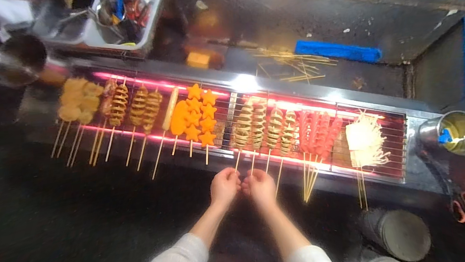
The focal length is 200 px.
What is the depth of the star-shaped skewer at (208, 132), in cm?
65.3
